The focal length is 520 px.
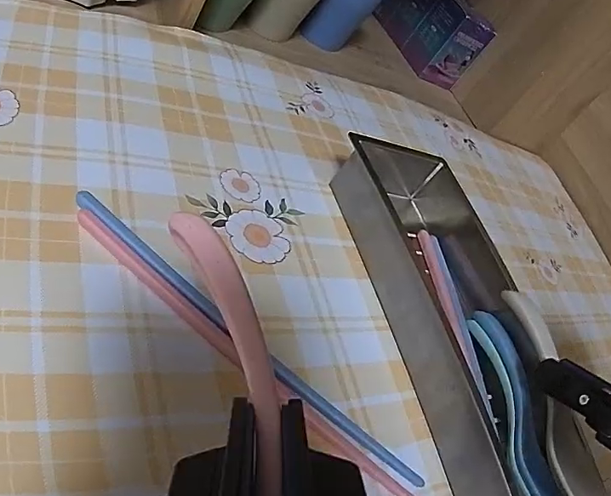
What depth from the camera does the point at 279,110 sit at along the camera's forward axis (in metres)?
0.39

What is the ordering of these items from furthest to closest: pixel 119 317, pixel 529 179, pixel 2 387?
1. pixel 529 179
2. pixel 119 317
3. pixel 2 387

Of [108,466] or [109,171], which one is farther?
[109,171]

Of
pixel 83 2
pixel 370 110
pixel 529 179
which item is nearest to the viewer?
pixel 83 2

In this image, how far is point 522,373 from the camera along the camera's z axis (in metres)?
0.30

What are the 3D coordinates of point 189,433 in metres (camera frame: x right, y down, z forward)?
(-0.047, 0.076, 0.203)

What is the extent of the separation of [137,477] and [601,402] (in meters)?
0.21

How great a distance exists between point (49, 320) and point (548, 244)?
0.48 meters

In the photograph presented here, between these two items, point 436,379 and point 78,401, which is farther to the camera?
point 436,379

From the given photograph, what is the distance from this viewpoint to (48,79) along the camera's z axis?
0.941 feet

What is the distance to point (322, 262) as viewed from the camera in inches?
12.15

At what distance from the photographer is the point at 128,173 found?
0.27m

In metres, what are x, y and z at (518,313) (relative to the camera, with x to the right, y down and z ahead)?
(0.134, 0.039, 0.308)

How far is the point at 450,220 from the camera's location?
37.4 cm

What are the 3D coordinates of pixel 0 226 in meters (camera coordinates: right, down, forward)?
(-0.140, -0.012, 0.212)

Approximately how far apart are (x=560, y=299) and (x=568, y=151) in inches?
12.41

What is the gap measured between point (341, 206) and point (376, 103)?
7.45 inches

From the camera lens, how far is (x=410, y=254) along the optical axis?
0.28 m

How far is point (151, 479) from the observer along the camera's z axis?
0.18 meters

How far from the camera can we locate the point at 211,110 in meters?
0.35

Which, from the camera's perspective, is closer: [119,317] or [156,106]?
[119,317]

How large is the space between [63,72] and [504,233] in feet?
1.28

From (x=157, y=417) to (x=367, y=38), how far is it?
23.71 inches
